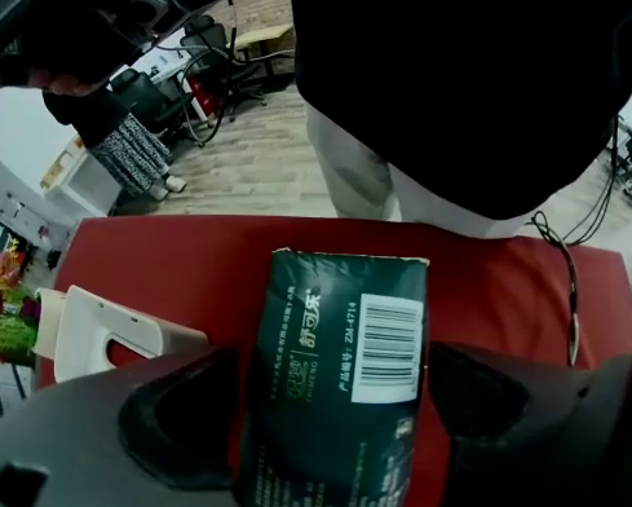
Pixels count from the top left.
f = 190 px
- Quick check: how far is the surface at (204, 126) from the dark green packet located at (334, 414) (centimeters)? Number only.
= 260.0
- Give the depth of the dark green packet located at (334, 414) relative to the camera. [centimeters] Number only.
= 7.8
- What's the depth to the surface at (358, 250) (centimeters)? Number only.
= 18.6
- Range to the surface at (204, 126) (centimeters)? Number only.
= 180.5
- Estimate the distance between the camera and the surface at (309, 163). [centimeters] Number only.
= 127.8
